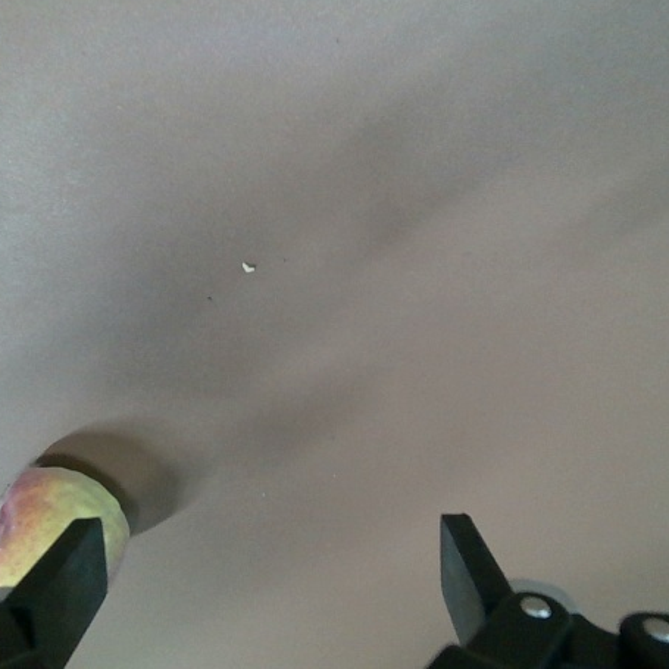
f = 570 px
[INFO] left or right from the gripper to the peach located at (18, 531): left
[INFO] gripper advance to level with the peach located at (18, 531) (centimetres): 8
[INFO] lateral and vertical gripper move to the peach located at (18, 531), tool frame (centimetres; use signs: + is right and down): [-12, 4]
